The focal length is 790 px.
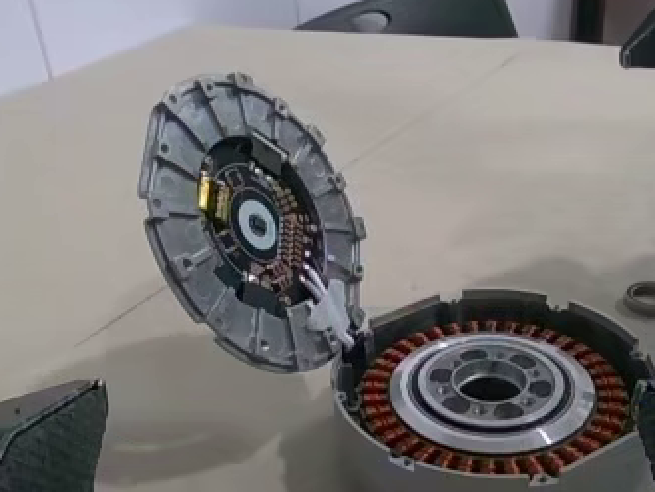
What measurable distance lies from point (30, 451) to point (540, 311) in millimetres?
203

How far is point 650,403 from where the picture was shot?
98 mm

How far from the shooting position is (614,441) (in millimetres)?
201

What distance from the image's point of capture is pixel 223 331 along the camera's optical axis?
21.5cm

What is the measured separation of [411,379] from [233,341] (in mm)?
56

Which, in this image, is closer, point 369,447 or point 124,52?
point 369,447

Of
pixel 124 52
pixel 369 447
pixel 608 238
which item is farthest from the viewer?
pixel 124 52

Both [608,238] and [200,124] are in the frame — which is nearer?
[200,124]

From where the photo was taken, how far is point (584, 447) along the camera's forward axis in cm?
20.4

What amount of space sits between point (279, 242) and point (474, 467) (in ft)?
0.290

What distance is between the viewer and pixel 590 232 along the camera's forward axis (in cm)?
36.0

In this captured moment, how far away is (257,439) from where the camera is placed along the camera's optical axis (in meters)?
0.254

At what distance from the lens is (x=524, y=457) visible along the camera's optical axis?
0.658ft

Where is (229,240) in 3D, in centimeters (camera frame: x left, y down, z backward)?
(2.8, -0.1, -22.7)

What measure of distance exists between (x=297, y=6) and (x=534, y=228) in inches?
27.14

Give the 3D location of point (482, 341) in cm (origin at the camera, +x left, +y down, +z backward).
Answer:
(-4.9, 3.0, -24.6)

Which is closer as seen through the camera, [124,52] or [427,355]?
[427,355]

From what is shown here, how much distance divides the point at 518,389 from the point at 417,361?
32mm

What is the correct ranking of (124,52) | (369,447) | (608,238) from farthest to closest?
(124,52)
(608,238)
(369,447)

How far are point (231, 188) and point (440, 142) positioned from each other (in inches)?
10.68

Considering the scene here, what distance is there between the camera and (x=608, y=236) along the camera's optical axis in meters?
0.356

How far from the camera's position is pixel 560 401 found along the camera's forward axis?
21.7 centimetres

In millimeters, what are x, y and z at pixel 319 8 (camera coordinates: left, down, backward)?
(11, -294, -1018)
